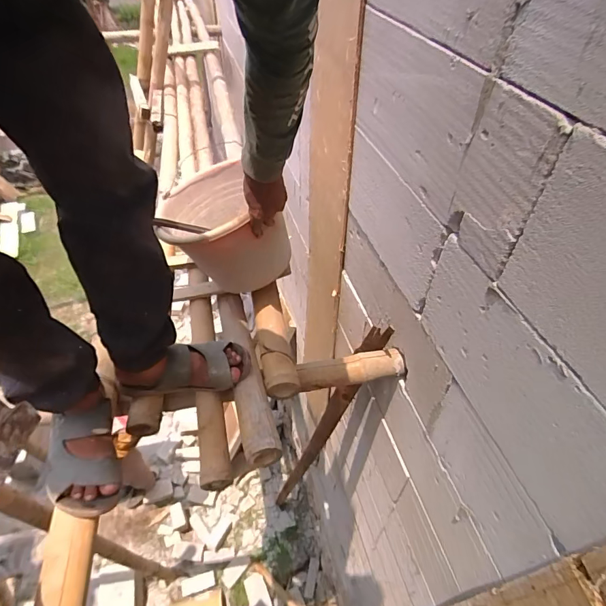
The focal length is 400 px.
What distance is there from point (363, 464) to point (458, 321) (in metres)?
0.847

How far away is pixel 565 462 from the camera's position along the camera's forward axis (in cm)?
43.5

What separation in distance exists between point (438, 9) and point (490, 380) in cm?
48.8

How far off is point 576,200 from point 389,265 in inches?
17.42

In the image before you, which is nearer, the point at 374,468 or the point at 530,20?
the point at 530,20

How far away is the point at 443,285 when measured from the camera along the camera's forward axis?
2.017 ft

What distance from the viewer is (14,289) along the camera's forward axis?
484mm

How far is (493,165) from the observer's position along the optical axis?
0.458 metres

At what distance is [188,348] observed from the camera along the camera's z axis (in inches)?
29.48

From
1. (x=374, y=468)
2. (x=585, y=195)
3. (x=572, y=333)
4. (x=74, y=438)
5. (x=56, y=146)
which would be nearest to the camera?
(x=585, y=195)

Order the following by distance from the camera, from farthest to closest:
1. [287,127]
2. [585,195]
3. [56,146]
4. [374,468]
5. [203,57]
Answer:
[203,57] > [374,468] > [287,127] > [56,146] > [585,195]

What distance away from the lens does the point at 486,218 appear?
0.487 m

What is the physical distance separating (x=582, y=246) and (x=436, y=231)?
9.99 inches

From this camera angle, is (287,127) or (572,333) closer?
(572,333)

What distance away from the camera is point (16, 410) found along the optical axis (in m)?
0.386

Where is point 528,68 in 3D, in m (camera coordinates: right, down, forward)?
(0.223, -0.232, 0.391)

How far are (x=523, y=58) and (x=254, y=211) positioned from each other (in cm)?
42.1

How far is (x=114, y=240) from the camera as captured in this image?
0.506 meters

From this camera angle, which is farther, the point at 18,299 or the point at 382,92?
the point at 382,92

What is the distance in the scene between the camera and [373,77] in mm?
700

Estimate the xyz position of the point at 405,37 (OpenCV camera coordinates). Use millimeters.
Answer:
(152, -395, 588)

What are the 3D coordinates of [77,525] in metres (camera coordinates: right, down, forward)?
(-0.339, 0.334, 0.594)

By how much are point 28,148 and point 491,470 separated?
0.736 meters
